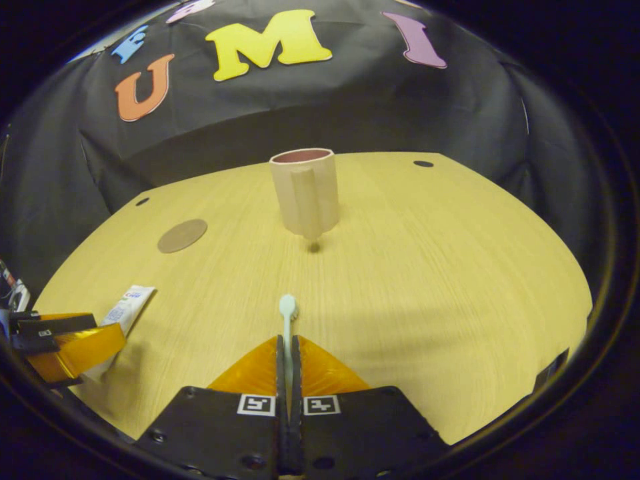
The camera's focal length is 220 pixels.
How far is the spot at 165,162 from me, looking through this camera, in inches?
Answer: 21.7 inches
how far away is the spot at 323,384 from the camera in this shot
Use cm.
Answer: 8.1 centimeters
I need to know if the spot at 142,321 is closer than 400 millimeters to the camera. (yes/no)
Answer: Yes
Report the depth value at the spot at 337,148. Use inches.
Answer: 22.9 inches
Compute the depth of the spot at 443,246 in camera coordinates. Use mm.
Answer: 228 millimeters
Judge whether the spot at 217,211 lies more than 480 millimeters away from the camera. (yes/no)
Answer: No
